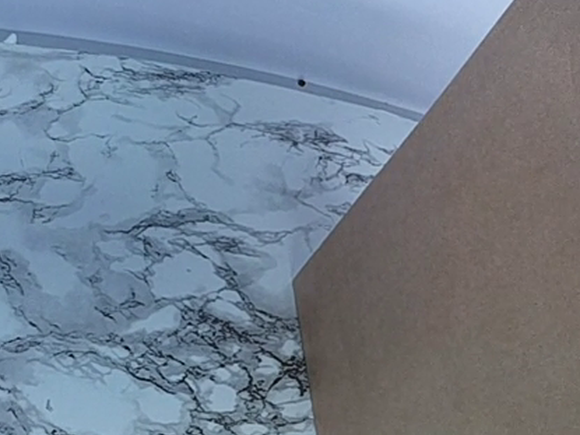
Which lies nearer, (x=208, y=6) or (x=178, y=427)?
(x=178, y=427)

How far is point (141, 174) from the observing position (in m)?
0.39

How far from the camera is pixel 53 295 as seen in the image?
30.9 cm

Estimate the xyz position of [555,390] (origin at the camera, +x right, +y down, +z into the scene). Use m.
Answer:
(0.100, 0.062, 0.148)

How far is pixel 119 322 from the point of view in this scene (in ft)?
1.04

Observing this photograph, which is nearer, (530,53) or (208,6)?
(530,53)

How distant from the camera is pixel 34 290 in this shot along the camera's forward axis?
0.998ft

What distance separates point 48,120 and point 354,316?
1.027 feet

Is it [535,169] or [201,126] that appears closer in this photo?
[535,169]

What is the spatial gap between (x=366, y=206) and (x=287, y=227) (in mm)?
141

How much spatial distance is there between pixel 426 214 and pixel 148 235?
0.733ft

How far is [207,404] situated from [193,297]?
83mm

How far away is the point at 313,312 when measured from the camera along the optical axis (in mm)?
351

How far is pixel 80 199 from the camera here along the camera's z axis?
14.06 inches

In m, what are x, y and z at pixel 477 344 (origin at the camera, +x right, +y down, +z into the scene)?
(0.083, 0.055, 0.193)

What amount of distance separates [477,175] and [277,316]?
0.21 m

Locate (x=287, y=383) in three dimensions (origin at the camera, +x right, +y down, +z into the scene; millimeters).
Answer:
(-1, 125, 340)

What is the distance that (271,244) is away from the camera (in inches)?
15.88

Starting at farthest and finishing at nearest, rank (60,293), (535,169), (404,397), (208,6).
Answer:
(208,6) → (60,293) → (404,397) → (535,169)

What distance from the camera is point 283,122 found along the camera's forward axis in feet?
1.60

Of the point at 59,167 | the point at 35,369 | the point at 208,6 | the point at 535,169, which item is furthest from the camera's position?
the point at 208,6

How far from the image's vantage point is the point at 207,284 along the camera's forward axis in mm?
360

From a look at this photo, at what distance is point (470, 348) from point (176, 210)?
0.870 feet
